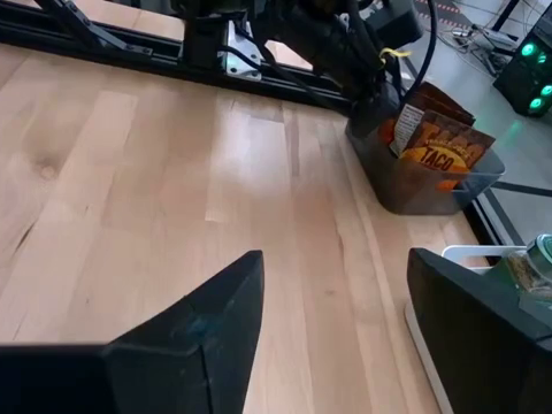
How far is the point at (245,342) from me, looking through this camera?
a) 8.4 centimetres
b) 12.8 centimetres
a) 8.4 centimetres

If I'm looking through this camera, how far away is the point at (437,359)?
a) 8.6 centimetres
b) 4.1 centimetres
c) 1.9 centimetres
a) 8.6 centimetres

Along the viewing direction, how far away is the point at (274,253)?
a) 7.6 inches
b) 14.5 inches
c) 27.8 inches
b) 14.5 inches

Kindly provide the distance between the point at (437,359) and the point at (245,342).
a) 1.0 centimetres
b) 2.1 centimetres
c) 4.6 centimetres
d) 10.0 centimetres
c) 4.6 centimetres

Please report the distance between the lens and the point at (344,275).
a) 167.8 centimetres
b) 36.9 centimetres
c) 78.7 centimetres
b) 36.9 centimetres

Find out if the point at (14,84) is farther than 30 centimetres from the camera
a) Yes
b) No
a) Yes

